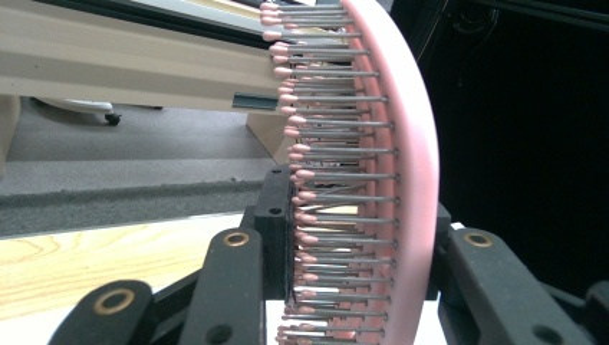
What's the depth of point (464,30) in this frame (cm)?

118.8 cm

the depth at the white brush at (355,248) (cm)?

not in this picture

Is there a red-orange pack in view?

no

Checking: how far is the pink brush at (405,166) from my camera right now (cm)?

7.3 cm

